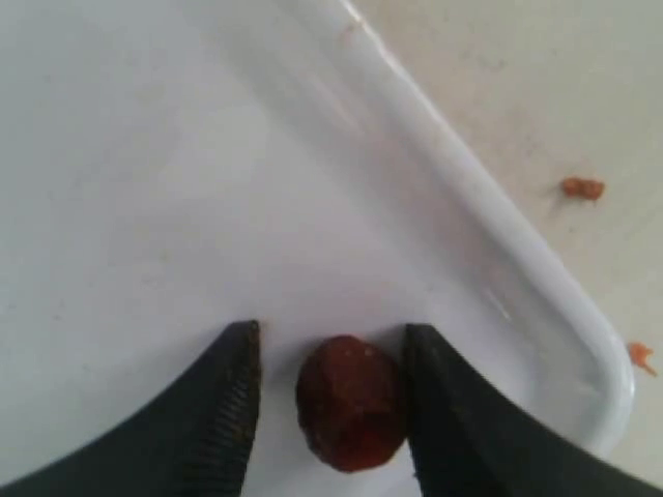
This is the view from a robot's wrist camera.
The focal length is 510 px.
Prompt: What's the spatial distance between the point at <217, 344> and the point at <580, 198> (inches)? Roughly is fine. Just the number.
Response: 3

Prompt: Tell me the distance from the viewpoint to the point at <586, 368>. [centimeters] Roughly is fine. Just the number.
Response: 12

